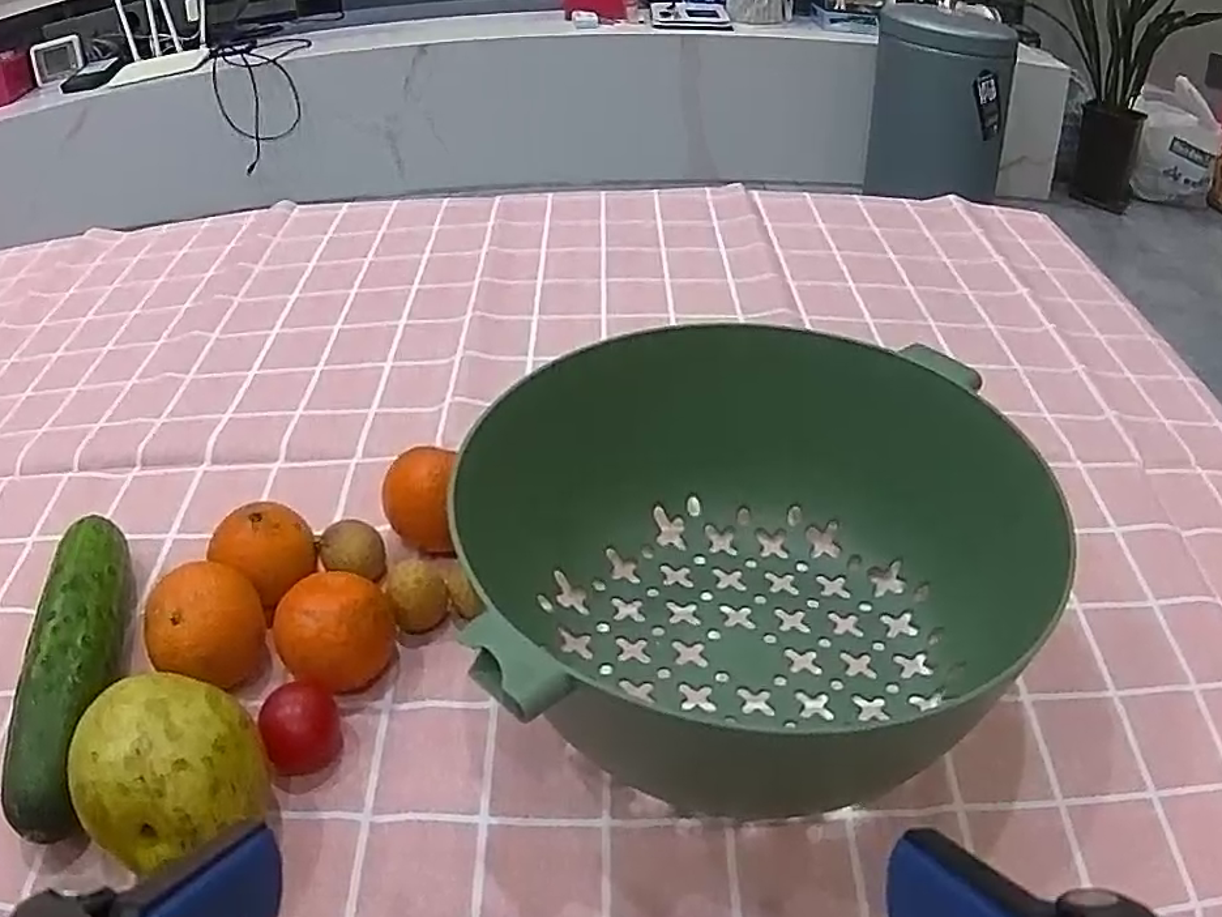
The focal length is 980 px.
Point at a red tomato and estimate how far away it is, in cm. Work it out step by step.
Position in the image: (300, 723)
Edge pixels: (288, 682), (311, 772)
Size in the image = sqrt((311 - 288)**2 + (772 - 682)**2) = 93 px
True size ~ 3.1 cm
Distance = focal length * true size / size in the image = 980 * 3.1 / 93 = 32.7 cm
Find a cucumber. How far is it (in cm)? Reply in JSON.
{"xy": [82, 610], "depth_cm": 33.0}
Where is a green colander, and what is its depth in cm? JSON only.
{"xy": [765, 563], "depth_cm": 39.1}
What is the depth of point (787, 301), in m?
0.56
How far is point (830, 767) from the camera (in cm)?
24.6
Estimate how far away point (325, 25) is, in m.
1.70
